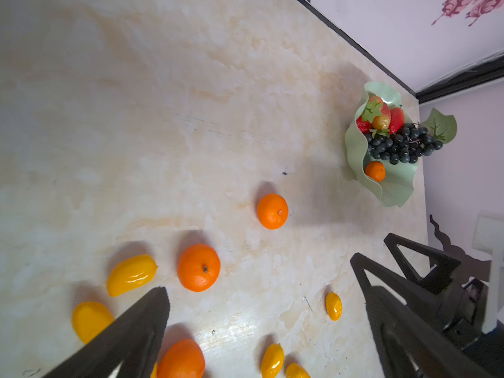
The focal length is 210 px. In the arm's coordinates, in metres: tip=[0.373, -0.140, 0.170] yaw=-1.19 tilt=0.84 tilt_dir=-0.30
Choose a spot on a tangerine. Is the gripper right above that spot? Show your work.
Tangerine: pixel (272, 209)
Spot straight below the gripper: (179, 253)
Error right in the image: about 0.104 m
Error up in the image: about 0.044 m
Image right, in the arm's axes = (cos(yaw), sin(yaw)) = (cos(-1.19), sin(-1.19)) = (0.372, -0.928)
Image up, in the arm's axes = (-sin(yaw), cos(yaw)) = (0.928, 0.372)
Move = error right * image right + error up * image up = 0.104 * (0.372, -0.928) + 0.044 * (0.928, 0.372) = (0.080, -0.080) m
Target = tip + move = (0.373, -0.140) + (0.080, -0.080) = (0.453, -0.220) m
Distance to move = sqrt(0.080^2 + (-0.080)^2) = 0.113 m
Lined up (within 0.02 m)? 0.113 >= 0.02, so no
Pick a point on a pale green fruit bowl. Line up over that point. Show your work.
Pale green fruit bowl: pixel (393, 189)
Spot straight below the gripper: (179, 253)
Error right in the image: about 0.401 m
Error up in the image: about 0.083 m
Image right, in the arm's axes = (cos(yaw), sin(yaw)) = (cos(-1.19), sin(-1.19)) = (0.372, -0.928)
Image up, in the arm's axes = (-sin(yaw), cos(yaw)) = (0.928, 0.372)
Move = error right * image right + error up * image up = 0.401 * (0.372, -0.928) + 0.083 * (0.928, 0.372) = (0.226, -0.341) m
Target = tip + move = (0.373, -0.140) + (0.226, -0.341) = (0.599, -0.481) m
Distance to move = sqrt(0.226^2 + (-0.341)^2) = 0.409 m
Lined up before moving (within 0.02 m)? 0.409 >= 0.02, so no
